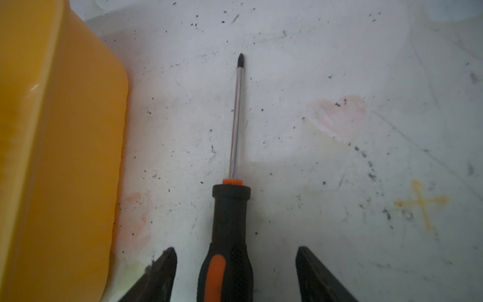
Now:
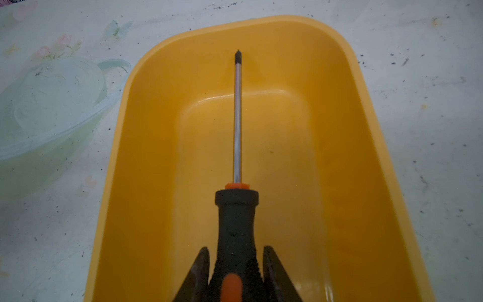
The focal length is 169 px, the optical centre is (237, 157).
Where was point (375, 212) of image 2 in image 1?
[53, 175]
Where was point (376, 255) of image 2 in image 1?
[60, 217]
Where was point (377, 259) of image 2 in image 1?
[58, 220]
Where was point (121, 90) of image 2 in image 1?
out of view
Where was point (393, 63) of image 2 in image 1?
[224, 21]
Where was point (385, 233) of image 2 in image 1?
[43, 195]
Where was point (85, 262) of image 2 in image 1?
out of view
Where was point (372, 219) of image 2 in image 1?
[59, 182]
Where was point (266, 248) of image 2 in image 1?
on the gripper
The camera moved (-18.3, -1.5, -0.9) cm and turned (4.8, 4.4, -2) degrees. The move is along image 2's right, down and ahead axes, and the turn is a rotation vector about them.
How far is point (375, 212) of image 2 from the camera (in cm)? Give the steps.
In image 1: (53, 175)
Lens distortion: small
Without the rotation = (53, 175) rotated by (-4.8, -4.4, 2) degrees = (19, 185)
Parallax in x = 19 − 375 = -356 px
Pixels from centre = 19 − 237 = -218 px
Depth = (focal length × move right − pixels from centre × move ahead) / parallax = (169 × (-18.3) − (-218) × (-0.9)) / (-356) = (-3092.7 − 196.2) / (-356) = -3288.9 / (-356) = 9.2 cm
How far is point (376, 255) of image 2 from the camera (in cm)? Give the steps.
In image 1: (60, 217)
Lens distortion: small, but non-square pixels can throw off triangulation
Depth ≈ 9.2 cm
